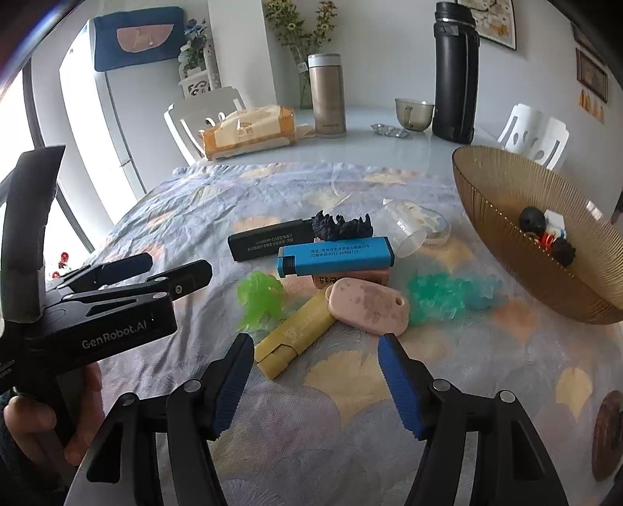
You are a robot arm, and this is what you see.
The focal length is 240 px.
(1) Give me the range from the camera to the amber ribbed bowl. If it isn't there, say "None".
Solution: 11 cm
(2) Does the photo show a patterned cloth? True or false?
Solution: true
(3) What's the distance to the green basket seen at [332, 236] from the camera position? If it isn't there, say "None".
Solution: None
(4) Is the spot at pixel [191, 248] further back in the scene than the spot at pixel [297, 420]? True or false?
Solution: true
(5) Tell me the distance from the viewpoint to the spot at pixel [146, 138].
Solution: 73 cm
